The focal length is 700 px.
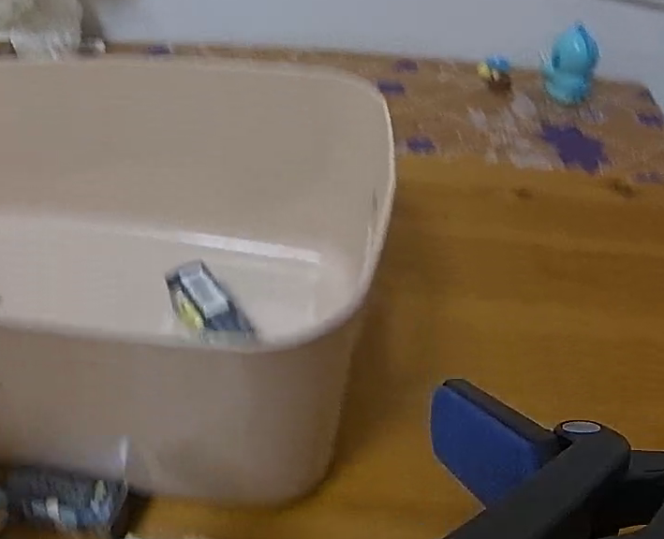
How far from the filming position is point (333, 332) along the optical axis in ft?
0.708

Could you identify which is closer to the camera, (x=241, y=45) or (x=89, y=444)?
(x=89, y=444)

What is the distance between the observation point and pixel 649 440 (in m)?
0.327

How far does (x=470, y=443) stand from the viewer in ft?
0.396

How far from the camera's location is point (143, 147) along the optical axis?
1.285ft

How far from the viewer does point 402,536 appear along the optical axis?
0.286m

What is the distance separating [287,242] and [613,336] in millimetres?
202

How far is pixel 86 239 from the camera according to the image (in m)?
0.419

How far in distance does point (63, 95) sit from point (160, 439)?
231mm

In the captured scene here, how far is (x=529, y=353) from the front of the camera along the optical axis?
374 millimetres

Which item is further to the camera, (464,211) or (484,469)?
(464,211)

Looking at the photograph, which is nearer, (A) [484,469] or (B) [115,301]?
(A) [484,469]

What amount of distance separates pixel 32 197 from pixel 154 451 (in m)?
0.240

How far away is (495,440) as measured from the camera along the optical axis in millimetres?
112

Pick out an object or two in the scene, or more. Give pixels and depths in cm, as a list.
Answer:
- beige basket (317, 372): 22.6 cm
- wooden table (551, 260): 43.6 cm

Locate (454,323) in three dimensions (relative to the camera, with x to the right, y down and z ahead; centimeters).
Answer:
(6.9, 3.0, 38.9)

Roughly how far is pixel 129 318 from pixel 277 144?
127 mm

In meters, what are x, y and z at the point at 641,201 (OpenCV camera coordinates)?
(0.238, -0.048, 0.494)
